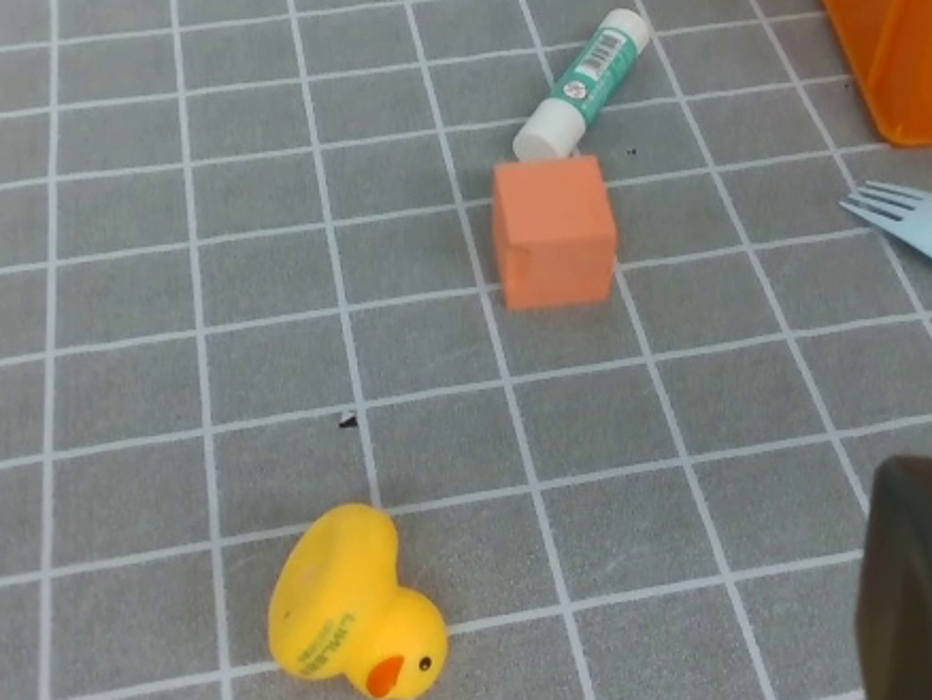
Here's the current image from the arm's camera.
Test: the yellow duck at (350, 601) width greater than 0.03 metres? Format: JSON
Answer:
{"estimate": true}
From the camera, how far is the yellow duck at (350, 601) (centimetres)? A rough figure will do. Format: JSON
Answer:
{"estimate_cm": 34}
